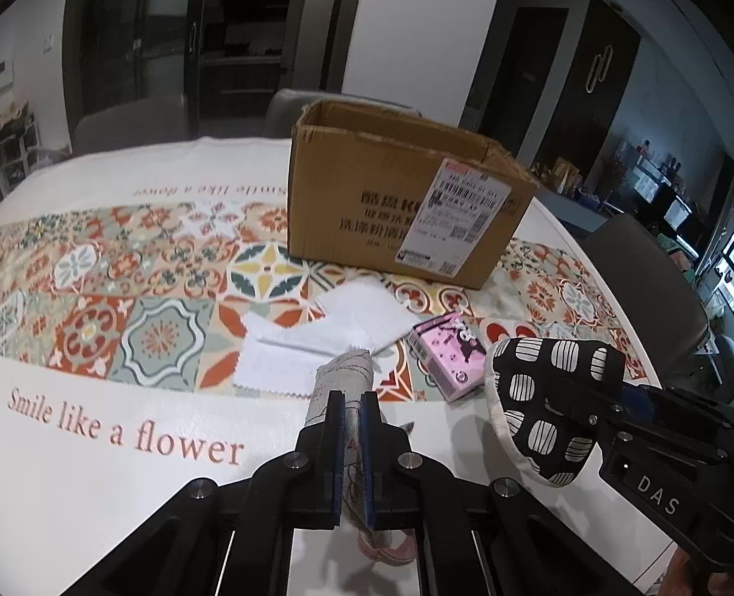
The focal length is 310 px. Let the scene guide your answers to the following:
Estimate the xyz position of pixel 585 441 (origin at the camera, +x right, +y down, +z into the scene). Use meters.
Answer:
(0.119, 0.074, 0.124)

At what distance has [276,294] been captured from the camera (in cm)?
29.2

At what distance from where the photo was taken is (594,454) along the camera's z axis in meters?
0.231

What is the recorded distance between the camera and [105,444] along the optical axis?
0.504 feet

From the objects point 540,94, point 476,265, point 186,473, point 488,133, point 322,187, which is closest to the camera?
point 186,473

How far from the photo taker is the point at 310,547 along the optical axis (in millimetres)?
150

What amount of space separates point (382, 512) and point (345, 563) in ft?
0.481

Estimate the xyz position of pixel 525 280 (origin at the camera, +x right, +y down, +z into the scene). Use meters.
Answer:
(0.226, -0.029, 0.403)

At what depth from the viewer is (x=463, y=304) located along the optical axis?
33.7 cm

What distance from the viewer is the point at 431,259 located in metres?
0.324

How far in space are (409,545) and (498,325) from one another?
245 millimetres

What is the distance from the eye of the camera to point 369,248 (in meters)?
0.316

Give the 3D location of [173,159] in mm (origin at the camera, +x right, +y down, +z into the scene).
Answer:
(-375, -283, 481)

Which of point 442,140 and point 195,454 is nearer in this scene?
point 195,454

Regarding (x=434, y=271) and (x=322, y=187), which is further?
(x=434, y=271)

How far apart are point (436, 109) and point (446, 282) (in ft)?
4.234

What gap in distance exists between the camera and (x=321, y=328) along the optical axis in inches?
10.61

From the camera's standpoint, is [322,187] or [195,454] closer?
[195,454]

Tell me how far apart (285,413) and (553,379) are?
18.3 cm

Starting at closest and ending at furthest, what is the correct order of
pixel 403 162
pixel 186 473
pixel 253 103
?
pixel 186 473 < pixel 403 162 < pixel 253 103

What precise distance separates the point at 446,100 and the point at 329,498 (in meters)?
1.571

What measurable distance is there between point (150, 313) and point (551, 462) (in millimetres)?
342

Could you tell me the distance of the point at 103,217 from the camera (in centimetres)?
33.1
